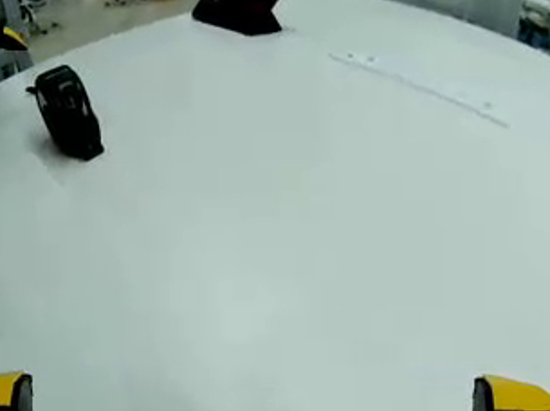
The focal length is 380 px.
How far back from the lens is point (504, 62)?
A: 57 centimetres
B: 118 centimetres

A

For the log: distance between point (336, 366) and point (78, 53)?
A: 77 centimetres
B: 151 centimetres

A

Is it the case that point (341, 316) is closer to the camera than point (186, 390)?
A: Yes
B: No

B

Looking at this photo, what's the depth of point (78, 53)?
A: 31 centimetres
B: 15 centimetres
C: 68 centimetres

C

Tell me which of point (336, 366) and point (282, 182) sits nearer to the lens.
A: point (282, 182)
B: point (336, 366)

B

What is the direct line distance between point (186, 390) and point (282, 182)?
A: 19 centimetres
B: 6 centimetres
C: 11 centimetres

A

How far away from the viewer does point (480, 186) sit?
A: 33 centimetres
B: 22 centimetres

A

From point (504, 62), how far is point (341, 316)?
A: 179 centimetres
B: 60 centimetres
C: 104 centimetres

B

